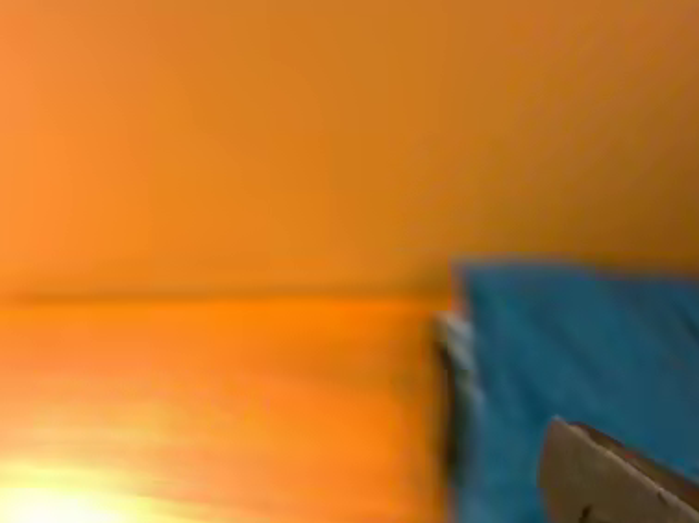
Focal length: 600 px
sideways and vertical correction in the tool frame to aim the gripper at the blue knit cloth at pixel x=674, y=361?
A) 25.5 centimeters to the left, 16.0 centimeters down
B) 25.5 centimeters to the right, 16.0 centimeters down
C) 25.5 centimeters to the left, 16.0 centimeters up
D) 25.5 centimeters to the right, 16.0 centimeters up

B)

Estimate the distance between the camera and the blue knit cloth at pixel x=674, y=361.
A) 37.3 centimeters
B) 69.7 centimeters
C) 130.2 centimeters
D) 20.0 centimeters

A)

